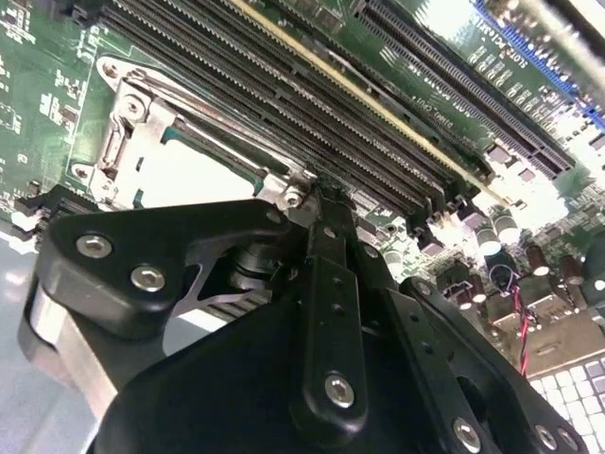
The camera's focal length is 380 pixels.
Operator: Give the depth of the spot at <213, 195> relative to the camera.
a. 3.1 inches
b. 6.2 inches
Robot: b.
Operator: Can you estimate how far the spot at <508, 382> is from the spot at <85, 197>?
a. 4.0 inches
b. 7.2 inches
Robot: b.
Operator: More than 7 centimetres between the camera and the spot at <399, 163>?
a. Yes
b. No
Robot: a.
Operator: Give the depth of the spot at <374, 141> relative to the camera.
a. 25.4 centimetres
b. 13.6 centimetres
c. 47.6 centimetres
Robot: b.
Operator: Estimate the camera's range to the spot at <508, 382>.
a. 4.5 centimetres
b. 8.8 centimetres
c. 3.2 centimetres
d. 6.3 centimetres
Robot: b.
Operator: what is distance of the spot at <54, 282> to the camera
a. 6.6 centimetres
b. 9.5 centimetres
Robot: a.
